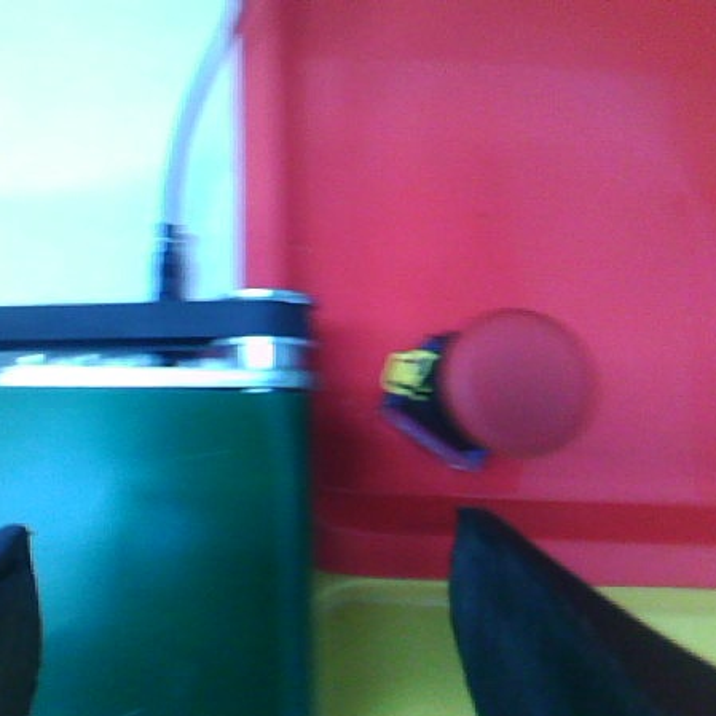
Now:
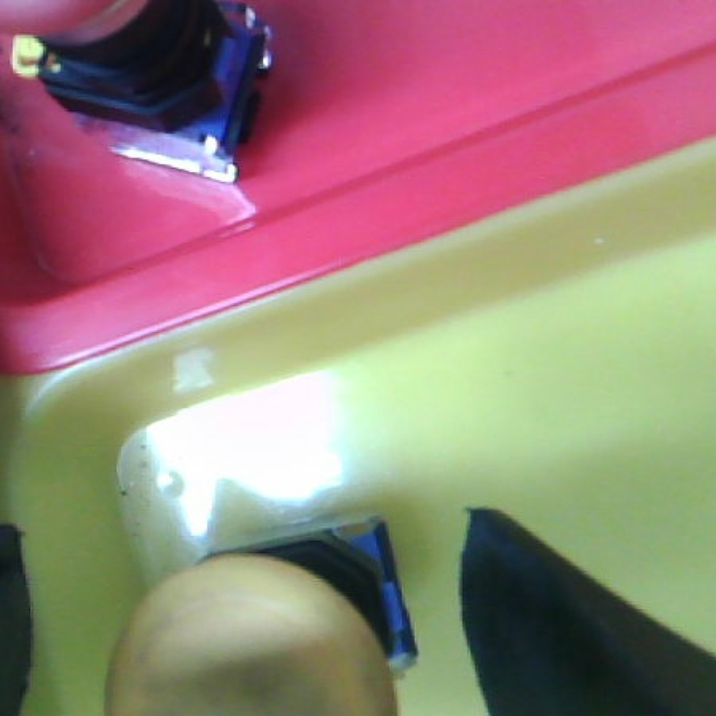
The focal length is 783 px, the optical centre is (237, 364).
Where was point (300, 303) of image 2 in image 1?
hidden
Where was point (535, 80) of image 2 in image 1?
[643, 483]
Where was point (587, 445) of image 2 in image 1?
hidden
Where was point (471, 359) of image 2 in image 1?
hidden
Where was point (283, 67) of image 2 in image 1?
hidden
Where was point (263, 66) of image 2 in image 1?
hidden
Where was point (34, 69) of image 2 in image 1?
[400, 390]
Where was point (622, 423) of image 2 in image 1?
hidden
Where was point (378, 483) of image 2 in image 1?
hidden
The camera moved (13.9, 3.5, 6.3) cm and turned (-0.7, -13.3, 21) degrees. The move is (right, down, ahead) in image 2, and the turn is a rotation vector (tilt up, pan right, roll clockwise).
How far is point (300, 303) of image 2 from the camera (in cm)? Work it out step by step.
Match in image 1: hidden, so can't triangulate
Estimated depth ≈ 15.3 cm
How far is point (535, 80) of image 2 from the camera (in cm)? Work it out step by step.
Match in image 1: (643, 483)
Lens distortion: small
With the camera's turn undone = (643, 483) rotated by (0.7, 13.3, -21) degrees = (925, 276)
Disparity in x = 925 − 535 = 390 px
Pixels from centre = 925 − 237 = 688 px
Depth = (focal length × move right − pixels from centre × move ahead) / disparity = (783 × 13.9 − 688 × 6.3) / 390 = (10883.7 − 4334.4) / 390 = 6549.3 / 390 = 16.8 cm
